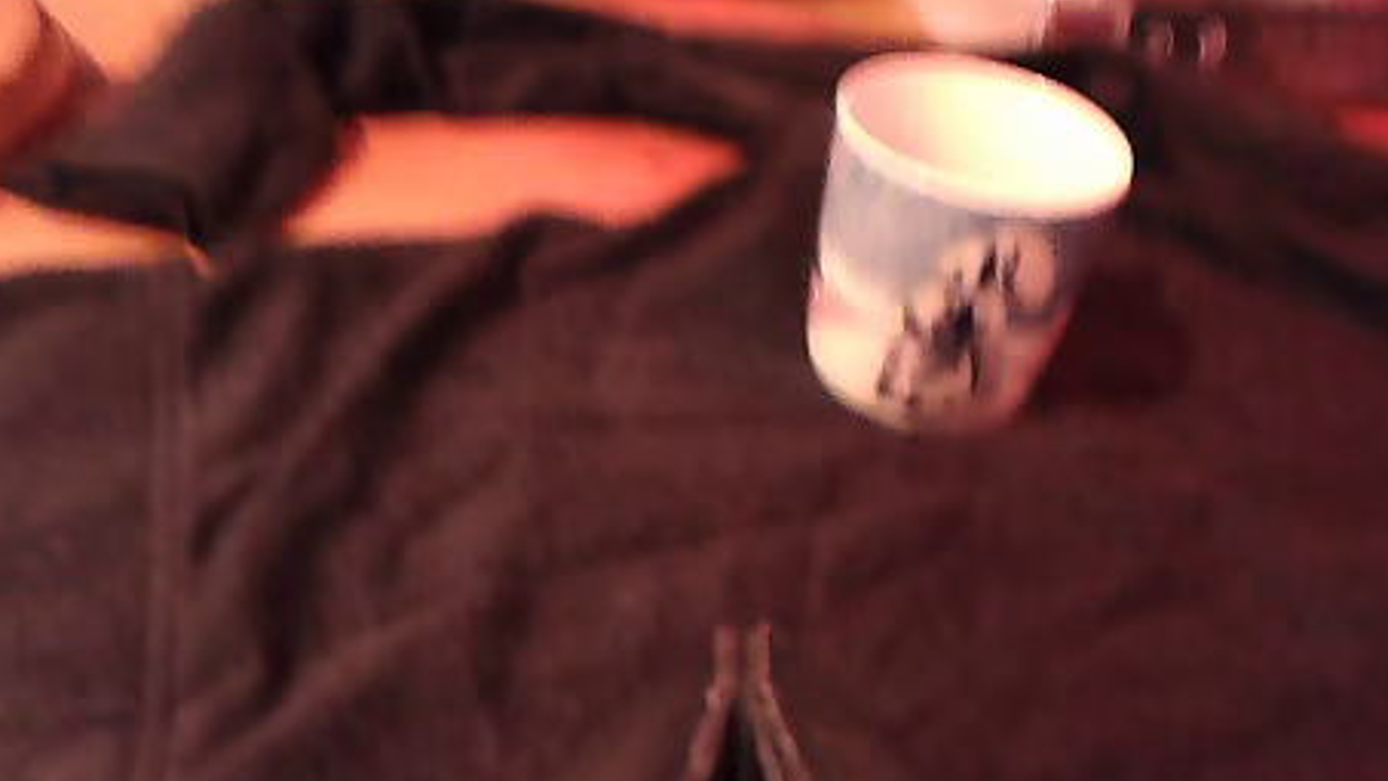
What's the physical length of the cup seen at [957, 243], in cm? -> It's about 11.2 cm long.
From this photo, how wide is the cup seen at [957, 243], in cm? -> I'd say 7.3 cm.
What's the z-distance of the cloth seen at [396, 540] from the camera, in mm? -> Somewhere near 333 mm.
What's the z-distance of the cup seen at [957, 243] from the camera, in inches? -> It's roughly 14.3 in from the lens.
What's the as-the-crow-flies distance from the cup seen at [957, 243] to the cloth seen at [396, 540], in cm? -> roughly 16.3 cm
